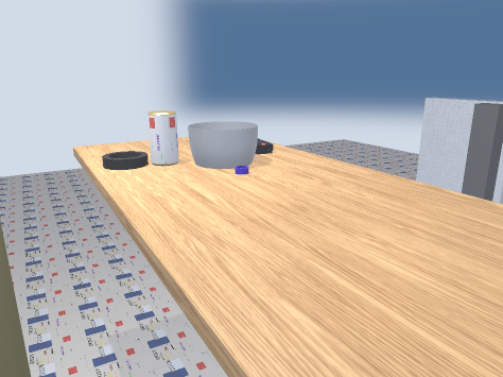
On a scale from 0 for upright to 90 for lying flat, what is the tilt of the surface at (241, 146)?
6°
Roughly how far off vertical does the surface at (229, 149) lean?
7°
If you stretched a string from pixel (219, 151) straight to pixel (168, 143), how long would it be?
13 cm
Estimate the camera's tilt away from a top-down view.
74°
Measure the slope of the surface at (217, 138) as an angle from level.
88°
